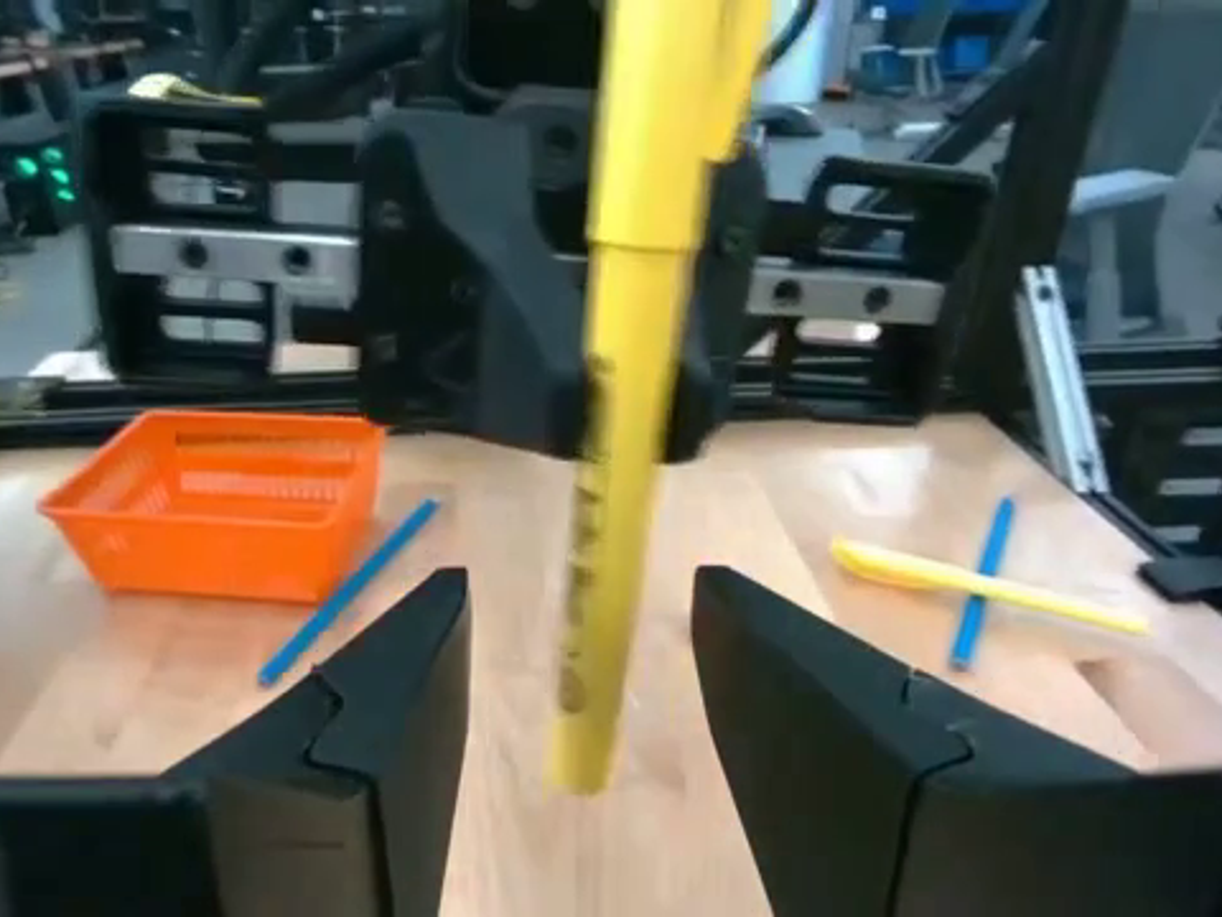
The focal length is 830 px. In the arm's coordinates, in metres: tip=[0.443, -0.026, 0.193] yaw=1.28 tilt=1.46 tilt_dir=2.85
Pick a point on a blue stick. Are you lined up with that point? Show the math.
Blue stick: at (347, 587)
Where the gripper would land if it went straight down: (589, 610)
Offset right in the picture ≈ -0.103 m
Offset up in the picture ≈ 0.270 m
Picture right, in the arm's axes = (cos(yaw), sin(yaw)) = (cos(1.28), sin(1.28)) = (0.287, 0.958)
Picture up, in the arm's axes = (-sin(yaw), cos(yaw)) = (-0.958, 0.287)
Move = offset right × picture right + offset up × picture up = -0.103 × (0.287, 0.958) + 0.270 × (-0.958, 0.287) = (-0.288, -0.021) m
New position = tip + move = (0.443, -0.026) + (-0.288, -0.021) = (0.155, -0.047) m
Length of the move = √((-0.288)² + (-0.021)²) = 0.289 m
Lined up (within 0.02 m)? 0.289 ≥ 0.02, so no
